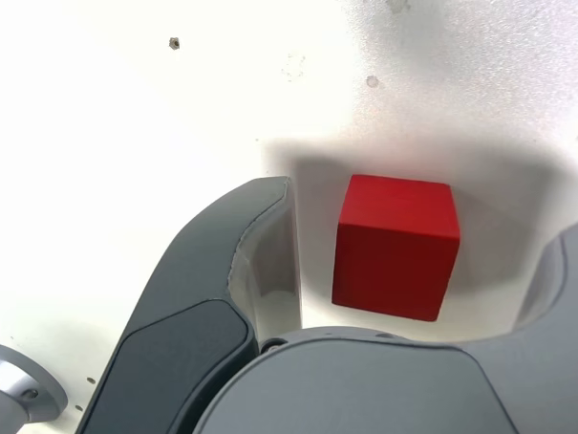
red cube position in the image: (396, 246)
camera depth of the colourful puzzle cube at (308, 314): No colourful puzzle cube in this image.
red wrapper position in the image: Not in the image.
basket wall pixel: Not in the image.
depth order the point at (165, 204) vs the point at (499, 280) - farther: The point at (165, 204).
